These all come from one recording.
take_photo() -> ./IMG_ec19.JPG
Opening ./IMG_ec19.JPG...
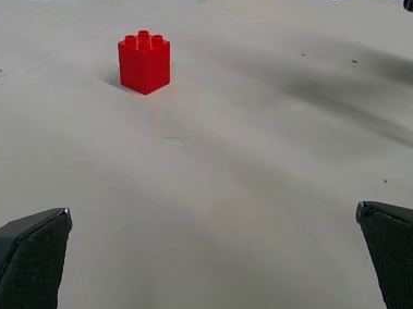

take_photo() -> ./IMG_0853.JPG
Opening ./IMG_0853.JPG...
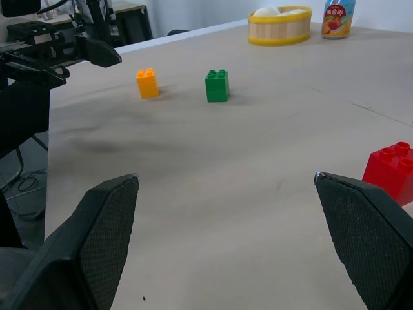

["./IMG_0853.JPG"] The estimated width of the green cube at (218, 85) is 4 cm.
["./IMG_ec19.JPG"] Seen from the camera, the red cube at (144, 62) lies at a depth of 33 cm.
